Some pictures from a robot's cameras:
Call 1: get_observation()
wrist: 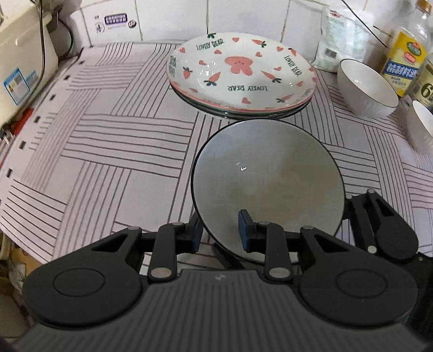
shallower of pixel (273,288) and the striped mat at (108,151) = Pixel (273,288)
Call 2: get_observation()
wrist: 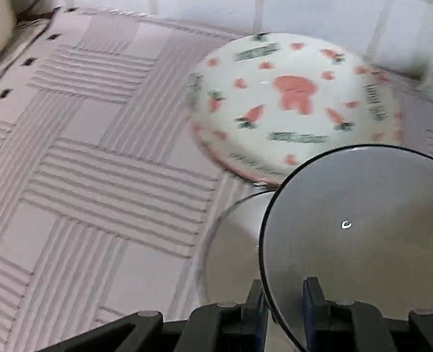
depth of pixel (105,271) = 29 cm
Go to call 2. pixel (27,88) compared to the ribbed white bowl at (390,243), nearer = The ribbed white bowl at (390,243)
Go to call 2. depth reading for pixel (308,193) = 15 cm
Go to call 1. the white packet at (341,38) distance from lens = 26 cm
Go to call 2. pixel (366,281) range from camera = 15 cm
